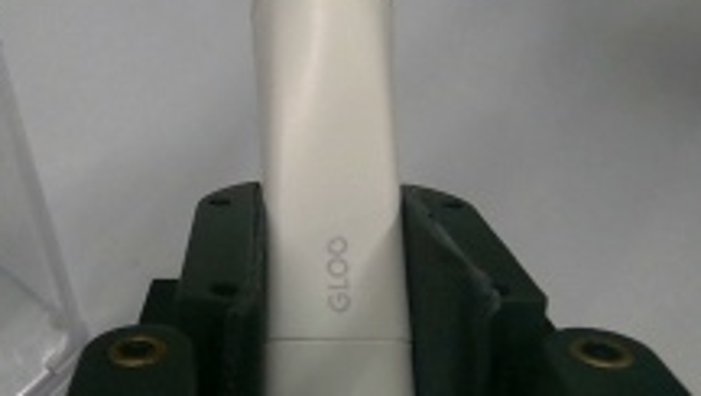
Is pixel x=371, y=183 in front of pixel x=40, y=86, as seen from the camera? Yes.
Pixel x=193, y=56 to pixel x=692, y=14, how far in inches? About 7.0 in.
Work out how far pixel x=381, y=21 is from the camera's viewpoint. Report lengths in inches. About 4.1 in.
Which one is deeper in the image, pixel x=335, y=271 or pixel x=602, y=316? Pixel x=602, y=316.
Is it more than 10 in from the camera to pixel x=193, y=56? No.
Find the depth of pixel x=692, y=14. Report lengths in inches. About 10.5 in.
